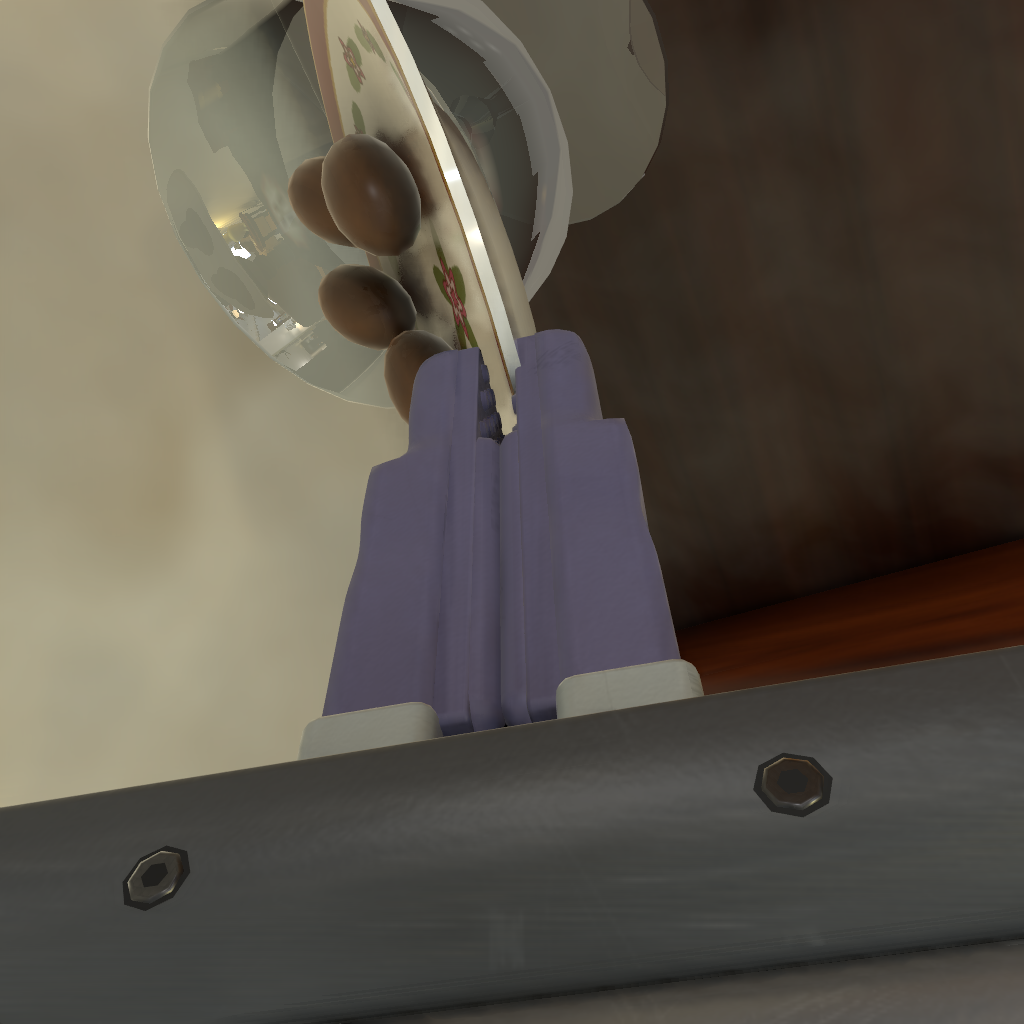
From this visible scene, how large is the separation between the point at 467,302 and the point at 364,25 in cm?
5.2

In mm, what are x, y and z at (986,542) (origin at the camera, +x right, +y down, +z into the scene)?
(188, 12, 375)

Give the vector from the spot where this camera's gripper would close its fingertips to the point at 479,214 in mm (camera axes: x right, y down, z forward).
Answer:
(-6, -31, -6)

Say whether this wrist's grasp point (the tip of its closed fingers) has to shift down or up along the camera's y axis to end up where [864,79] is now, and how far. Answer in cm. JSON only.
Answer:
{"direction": "up", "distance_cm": 11.9}

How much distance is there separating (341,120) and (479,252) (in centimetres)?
11.9

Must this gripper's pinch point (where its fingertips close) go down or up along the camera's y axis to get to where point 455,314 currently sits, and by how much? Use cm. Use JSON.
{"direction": "up", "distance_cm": 2.8}

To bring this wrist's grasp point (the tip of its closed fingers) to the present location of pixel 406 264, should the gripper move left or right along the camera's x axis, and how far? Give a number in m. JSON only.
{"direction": "left", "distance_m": 0.027}

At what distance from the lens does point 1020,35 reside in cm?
26.9

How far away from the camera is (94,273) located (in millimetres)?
337

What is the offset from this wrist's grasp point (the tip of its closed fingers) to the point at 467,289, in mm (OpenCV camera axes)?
(-9, -28, 32)

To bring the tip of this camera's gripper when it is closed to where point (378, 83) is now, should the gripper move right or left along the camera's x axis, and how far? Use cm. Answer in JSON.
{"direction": "left", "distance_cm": 2.7}

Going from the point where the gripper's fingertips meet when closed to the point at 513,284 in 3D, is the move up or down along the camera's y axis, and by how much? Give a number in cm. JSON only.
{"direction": "up", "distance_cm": 2.4}

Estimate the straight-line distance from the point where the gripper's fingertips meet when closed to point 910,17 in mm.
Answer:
216

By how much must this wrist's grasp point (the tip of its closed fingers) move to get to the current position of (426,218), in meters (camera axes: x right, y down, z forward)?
(-0.019, -0.047, 0.048)

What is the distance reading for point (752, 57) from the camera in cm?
30.6

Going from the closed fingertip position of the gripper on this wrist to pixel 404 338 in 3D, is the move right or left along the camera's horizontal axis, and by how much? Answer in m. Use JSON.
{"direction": "left", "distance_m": 0.026}

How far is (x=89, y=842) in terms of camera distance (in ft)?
0.225

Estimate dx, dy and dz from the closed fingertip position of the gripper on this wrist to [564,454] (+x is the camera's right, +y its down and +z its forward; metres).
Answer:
(0.006, 0.008, -0.040)

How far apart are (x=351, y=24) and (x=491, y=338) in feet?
0.212

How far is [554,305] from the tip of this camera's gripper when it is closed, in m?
0.263
